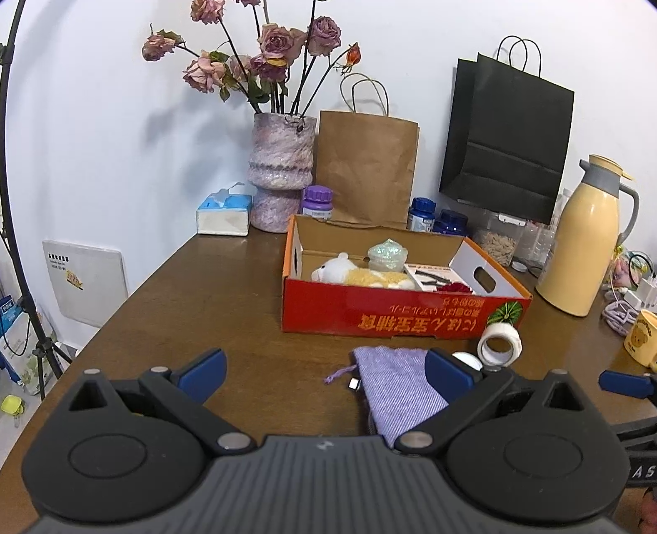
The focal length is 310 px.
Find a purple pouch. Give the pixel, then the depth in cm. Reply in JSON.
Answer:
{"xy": [395, 385], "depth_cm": 25.2}

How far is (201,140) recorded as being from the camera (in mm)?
655

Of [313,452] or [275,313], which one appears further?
[275,313]

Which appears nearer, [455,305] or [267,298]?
[455,305]

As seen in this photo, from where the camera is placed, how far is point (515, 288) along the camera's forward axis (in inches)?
15.35

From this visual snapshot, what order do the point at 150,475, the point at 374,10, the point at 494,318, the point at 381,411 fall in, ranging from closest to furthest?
the point at 150,475 < the point at 381,411 < the point at 494,318 < the point at 374,10

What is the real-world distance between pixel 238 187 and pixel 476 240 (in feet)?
1.821

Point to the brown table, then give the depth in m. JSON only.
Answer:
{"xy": [203, 304], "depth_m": 0.374}

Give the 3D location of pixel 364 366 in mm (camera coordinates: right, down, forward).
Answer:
(34, 93, 280)

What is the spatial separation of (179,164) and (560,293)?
89.7 cm

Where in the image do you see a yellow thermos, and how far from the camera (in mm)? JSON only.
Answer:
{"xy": [578, 246], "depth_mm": 440}

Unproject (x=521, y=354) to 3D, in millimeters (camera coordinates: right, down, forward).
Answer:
(265, 118, 355)

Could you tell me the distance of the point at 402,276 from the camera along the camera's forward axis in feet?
1.294

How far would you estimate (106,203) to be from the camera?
718 mm

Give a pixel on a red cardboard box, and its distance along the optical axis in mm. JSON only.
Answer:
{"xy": [395, 317], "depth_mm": 344}

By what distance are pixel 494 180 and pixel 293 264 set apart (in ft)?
1.504

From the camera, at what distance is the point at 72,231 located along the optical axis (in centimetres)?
75.5

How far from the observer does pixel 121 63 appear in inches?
21.51

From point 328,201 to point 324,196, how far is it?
0.014m

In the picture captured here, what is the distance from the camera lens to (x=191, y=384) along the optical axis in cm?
10.0

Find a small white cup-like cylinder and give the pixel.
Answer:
[499,343]

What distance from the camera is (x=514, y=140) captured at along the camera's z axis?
52.3 centimetres
